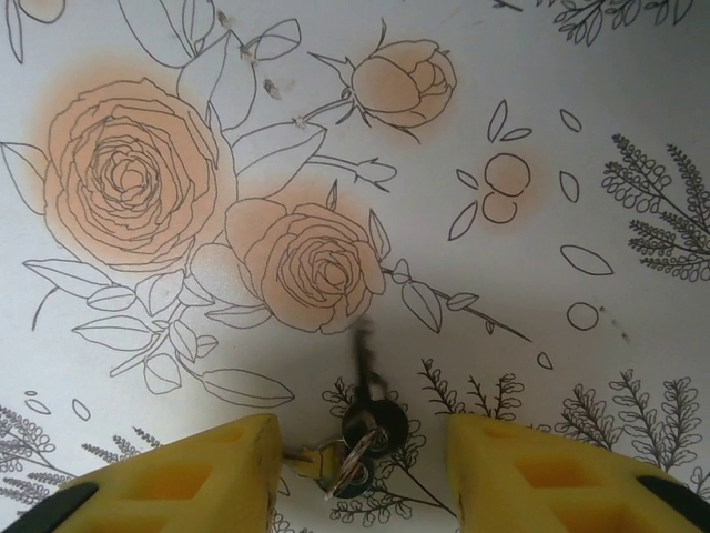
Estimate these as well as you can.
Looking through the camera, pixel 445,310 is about 9 cm away.
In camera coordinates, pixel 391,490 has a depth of 10 cm.
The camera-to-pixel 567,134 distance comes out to 8 cm.
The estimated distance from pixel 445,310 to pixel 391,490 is 4 cm.
